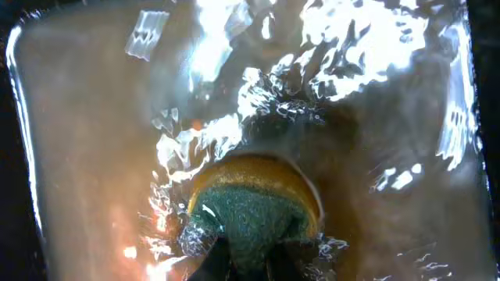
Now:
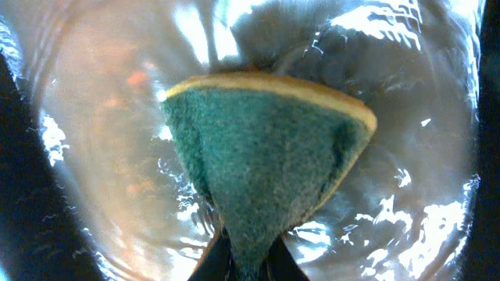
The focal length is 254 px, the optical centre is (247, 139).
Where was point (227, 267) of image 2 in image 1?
on the gripper
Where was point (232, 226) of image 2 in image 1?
on the gripper
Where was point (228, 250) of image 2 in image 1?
on the gripper
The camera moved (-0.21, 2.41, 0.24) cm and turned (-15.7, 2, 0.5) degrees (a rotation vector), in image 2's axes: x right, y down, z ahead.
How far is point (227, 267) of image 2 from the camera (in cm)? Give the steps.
Same point in image 1: it moves with the camera, so can't triangulate
Depth ≈ 6.1 cm
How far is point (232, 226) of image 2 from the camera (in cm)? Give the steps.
Same point in image 1: it moves with the camera, so can't triangulate
Depth ≈ 7.9 cm
